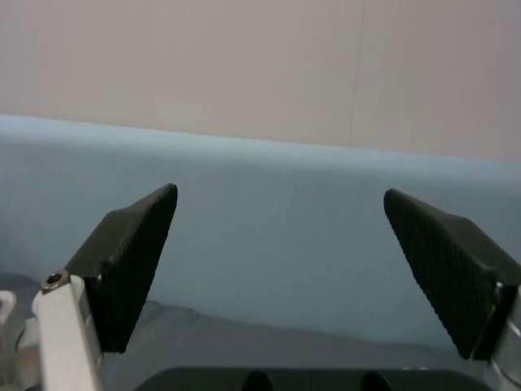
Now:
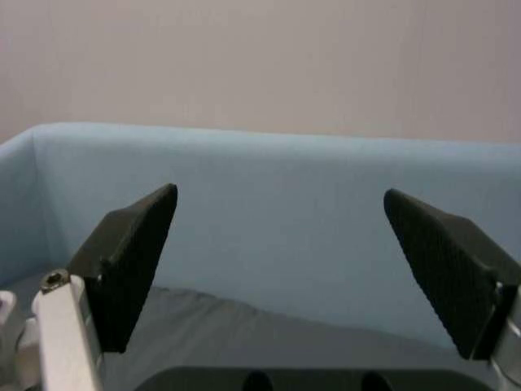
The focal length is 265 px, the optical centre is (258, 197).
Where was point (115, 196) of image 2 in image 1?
[50, 198]
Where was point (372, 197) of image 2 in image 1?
[313, 203]
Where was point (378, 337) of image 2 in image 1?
[320, 337]
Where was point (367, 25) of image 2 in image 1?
[310, 35]
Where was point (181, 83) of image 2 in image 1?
[123, 80]
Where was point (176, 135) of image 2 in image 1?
[117, 135]
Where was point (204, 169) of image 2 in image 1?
[148, 171]
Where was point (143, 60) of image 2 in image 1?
[81, 53]
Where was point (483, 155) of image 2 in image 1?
[411, 166]
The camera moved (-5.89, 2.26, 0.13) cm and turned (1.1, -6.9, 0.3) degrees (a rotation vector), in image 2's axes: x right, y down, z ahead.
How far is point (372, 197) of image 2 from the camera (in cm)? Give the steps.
Match in image 1: (313, 203)
Lens distortion: small
Without the rotation = (313, 203) rotated by (-1.1, 6.9, -0.3) degrees = (347, 208)
Shift in x = 347 − 372 = -25 px
Pixels from centre = 347 − 258 = 89 px
Depth = (focal length × move right − pixels from centre × move ahead) / shift = (265 × (-5.89) − 89 × 0.13) / (-25) = (-1560.85 − 11.57) / (-25) = -1572.42 / (-25) = 62.9 cm
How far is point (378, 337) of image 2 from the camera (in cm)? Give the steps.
Match in image 1: (320, 337)
Lens distortion: small, but non-square pixels can throw off triangulation
Depth by eye ≈ 66.7 cm
